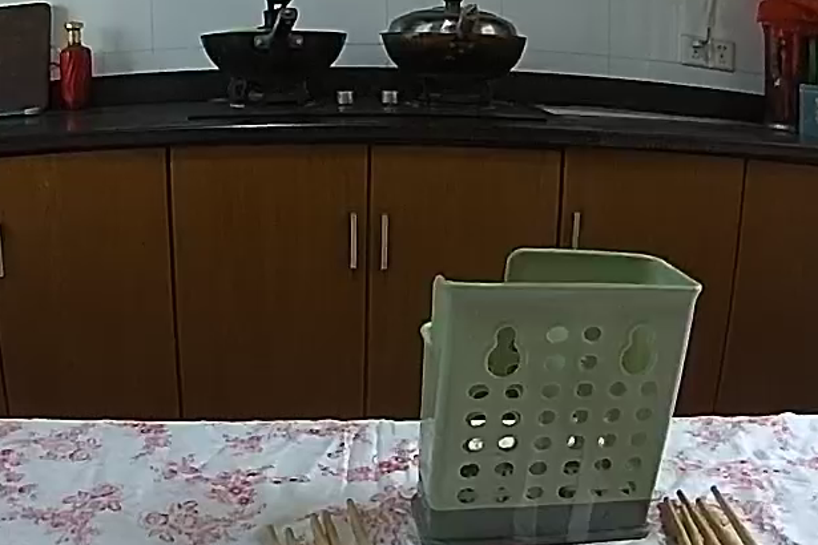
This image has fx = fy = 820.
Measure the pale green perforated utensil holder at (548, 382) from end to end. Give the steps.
Real span ≈ 15.1 cm
Endpoints: (550, 542), (564, 249)
Span in pixels = √((564 − 550)² + (542 − 249)²) = 293 px
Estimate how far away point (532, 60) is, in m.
1.883
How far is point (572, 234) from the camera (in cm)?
148.9
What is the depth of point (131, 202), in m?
1.483
